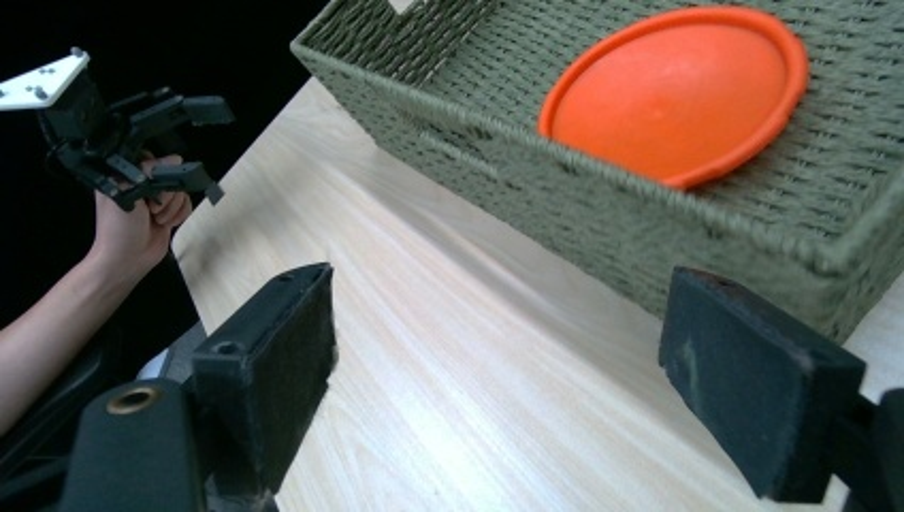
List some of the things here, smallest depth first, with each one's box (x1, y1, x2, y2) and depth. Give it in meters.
orange plastic lid: [537, 6, 808, 190]; 0.280 m
green woven basket: [290, 0, 904, 343]; 0.419 m

